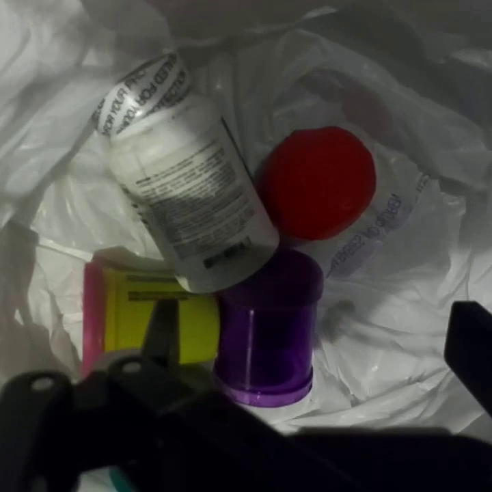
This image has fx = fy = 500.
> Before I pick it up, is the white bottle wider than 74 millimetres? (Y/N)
N
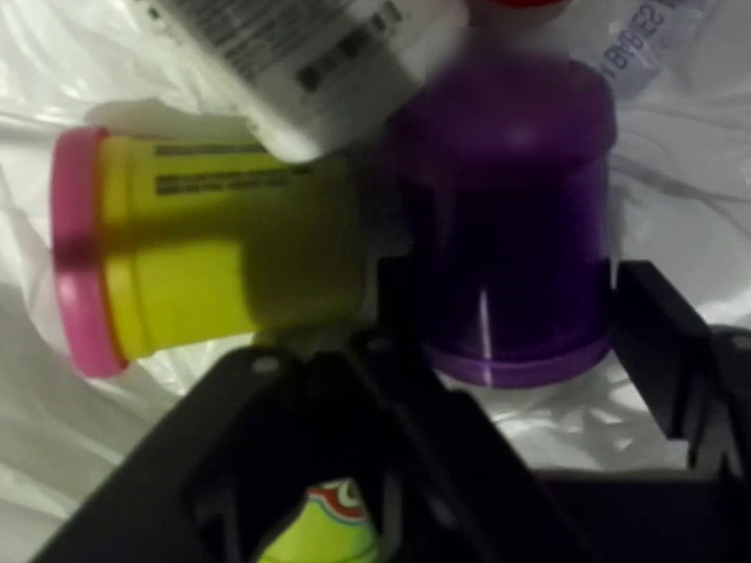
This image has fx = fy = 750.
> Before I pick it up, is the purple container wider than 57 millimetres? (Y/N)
N
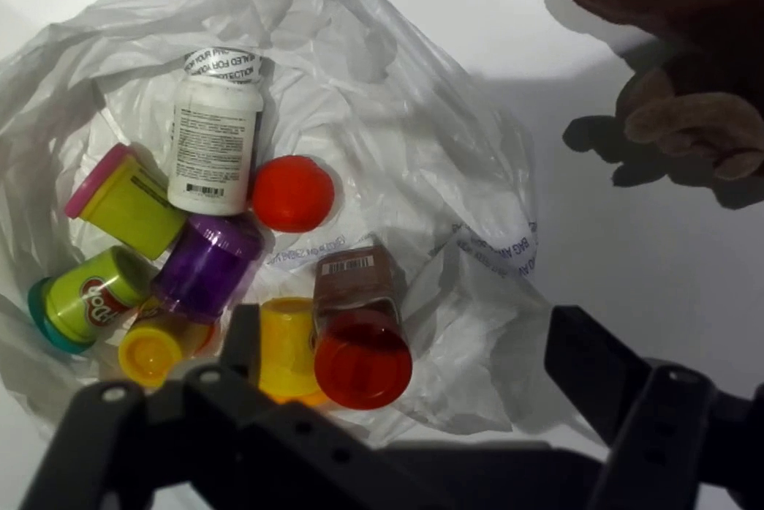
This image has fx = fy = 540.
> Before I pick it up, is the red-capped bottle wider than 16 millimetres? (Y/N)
Y
